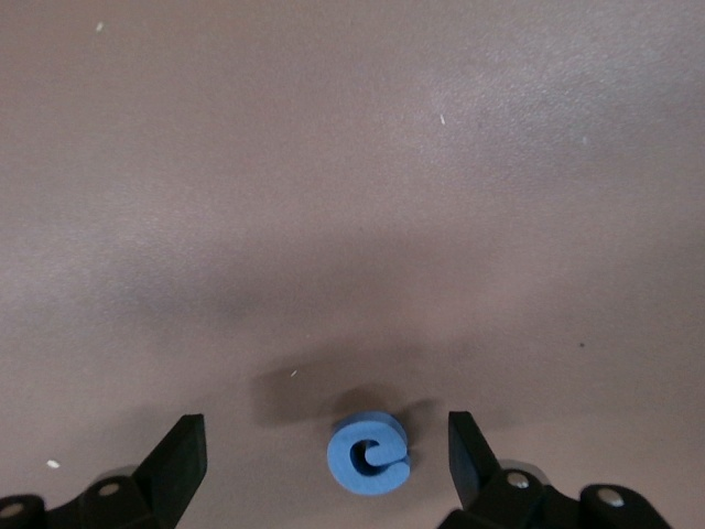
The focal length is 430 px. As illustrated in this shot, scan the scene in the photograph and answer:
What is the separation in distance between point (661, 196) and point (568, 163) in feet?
0.11

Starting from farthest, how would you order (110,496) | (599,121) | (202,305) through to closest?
(202,305) → (599,121) → (110,496)

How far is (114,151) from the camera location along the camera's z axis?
159 millimetres

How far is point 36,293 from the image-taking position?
17.1 cm

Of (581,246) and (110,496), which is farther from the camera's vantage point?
(581,246)

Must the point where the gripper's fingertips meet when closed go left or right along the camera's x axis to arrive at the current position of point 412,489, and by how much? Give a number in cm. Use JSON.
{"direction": "right", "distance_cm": 3.4}

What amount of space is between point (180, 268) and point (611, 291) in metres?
0.16

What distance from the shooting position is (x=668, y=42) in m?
0.14

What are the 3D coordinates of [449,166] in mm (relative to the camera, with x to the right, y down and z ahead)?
(34, -35, 152)

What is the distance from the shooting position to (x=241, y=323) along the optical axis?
0.17m

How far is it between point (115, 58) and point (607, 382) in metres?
0.22

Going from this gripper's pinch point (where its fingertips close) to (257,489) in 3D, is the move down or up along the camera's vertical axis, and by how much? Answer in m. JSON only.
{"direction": "down", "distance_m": 0.034}

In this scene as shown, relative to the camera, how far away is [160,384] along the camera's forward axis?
17.3cm

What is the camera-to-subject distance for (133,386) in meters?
0.17

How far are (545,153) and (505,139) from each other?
0.01 meters

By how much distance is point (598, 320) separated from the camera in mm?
156

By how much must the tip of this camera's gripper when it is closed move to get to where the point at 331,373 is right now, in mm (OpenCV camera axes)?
(1, -18, 3)

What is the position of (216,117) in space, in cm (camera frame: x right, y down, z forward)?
(-5.0, -5.4, 15.5)

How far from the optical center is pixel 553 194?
0.15 m

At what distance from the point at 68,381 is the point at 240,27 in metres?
0.16

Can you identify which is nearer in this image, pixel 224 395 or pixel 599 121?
pixel 599 121

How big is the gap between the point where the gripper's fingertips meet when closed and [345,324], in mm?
38

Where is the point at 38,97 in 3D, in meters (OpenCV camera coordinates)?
(-0.119, -0.063, 0.158)

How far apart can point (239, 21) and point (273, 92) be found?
0.03 meters

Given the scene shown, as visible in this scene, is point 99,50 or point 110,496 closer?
point 110,496

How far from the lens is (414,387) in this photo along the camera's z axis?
0.17m

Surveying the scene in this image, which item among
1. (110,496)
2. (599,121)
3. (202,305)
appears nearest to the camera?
(110,496)
